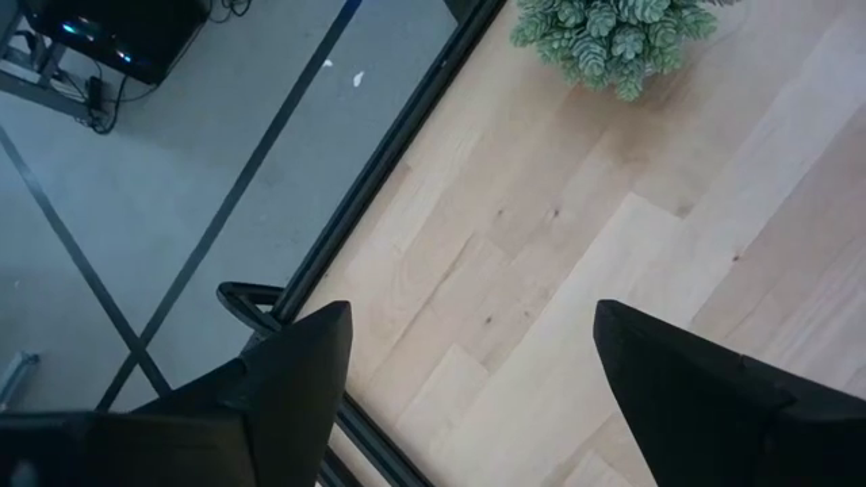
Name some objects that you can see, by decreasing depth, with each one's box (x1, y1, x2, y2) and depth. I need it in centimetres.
- black monitor: [19, 0, 207, 84]; 198.5 cm
- green succulent plant: [511, 0, 740, 101]; 28.9 cm

